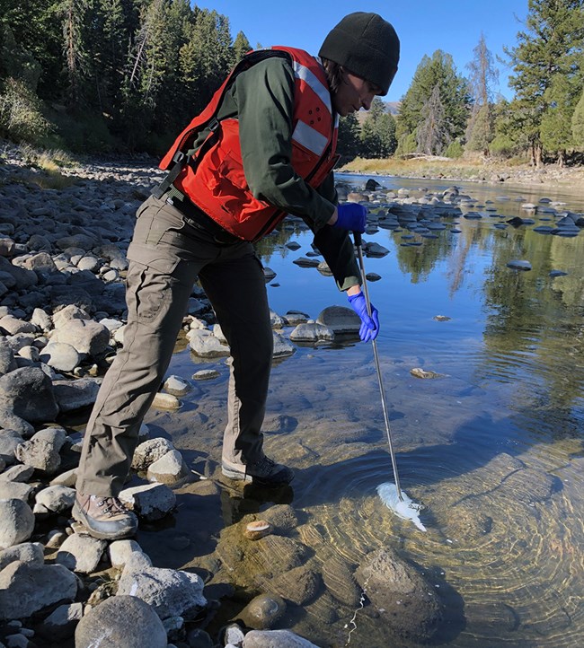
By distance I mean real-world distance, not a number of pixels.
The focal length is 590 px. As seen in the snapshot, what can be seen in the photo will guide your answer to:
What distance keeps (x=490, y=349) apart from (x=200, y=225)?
4.80 m

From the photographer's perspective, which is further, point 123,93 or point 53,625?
point 123,93

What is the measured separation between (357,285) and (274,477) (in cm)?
128

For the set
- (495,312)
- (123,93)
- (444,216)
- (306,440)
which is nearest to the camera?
(306,440)

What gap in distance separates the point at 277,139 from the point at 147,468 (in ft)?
7.41

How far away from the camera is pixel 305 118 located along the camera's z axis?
2.63 m

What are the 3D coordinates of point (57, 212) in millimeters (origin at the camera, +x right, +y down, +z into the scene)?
(-5033, -2405, 12664)

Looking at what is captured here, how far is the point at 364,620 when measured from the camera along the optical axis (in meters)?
2.62

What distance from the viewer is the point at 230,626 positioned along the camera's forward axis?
2479mm

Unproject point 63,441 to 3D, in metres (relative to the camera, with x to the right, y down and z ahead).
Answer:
(-1.44, 0.74, 3.70)

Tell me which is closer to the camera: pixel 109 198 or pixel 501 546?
pixel 501 546

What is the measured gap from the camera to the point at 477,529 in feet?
10.9

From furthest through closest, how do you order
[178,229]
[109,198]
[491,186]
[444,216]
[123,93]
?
[123,93]
[491,186]
[444,216]
[109,198]
[178,229]

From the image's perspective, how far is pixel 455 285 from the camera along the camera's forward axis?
1065 cm

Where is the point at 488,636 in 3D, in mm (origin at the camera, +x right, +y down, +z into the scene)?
(852, 1359, 2557)

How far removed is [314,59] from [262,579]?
8.10ft

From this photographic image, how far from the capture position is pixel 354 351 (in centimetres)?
655

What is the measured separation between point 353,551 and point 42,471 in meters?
1.86

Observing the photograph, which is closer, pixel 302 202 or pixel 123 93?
pixel 302 202

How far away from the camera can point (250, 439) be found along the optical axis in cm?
356

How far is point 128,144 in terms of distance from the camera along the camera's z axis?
191 ft

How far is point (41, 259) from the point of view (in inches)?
323

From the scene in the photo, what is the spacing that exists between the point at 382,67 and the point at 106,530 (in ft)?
8.38
